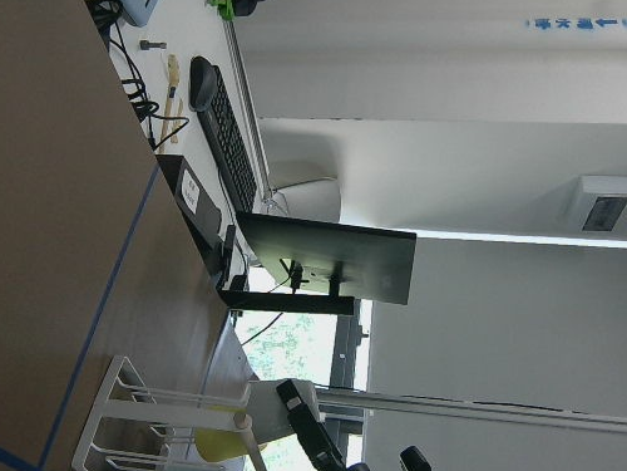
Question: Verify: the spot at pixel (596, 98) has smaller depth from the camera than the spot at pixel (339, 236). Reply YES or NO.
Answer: NO

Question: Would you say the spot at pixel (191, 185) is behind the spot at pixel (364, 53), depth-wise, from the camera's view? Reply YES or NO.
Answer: NO

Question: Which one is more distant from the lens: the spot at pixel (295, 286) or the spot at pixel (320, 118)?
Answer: the spot at pixel (320, 118)

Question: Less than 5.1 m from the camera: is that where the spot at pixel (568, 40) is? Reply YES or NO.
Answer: YES

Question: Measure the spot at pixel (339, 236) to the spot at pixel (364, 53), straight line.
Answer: about 1.71 m

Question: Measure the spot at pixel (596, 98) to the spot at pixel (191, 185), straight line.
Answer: about 1.87 m

